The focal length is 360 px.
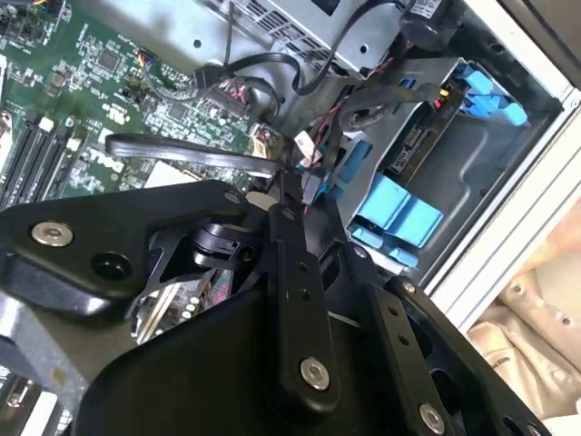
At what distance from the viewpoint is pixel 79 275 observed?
0.205 feet

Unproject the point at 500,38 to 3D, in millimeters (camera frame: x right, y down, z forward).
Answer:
(102, -86, 172)

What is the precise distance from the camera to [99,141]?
0.281m

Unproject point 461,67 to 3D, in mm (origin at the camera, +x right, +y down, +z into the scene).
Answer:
(93, -81, 193)

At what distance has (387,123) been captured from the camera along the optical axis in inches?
8.64

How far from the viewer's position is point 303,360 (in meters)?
0.065

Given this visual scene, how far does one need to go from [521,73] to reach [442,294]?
0.341 metres

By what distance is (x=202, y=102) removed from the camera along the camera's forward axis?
0.947ft

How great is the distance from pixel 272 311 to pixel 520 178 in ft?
0.641

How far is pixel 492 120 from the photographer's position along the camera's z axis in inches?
9.40

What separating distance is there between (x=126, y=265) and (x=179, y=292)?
0.290 meters

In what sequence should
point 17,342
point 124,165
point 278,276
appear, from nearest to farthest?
point 17,342 → point 278,276 → point 124,165

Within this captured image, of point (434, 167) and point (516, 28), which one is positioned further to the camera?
point (434, 167)

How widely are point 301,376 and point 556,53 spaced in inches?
8.31

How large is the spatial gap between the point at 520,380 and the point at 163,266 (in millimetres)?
670

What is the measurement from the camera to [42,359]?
2.43 inches

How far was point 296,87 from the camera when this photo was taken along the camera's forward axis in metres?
0.261

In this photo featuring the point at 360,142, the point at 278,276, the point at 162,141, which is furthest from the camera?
the point at 360,142

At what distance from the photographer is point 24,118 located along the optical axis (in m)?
0.260

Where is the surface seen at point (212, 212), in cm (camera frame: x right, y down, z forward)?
(-2.1, -0.1, 9.9)

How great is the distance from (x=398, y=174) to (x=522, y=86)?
0.081 m

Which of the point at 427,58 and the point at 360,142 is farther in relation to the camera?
the point at 360,142
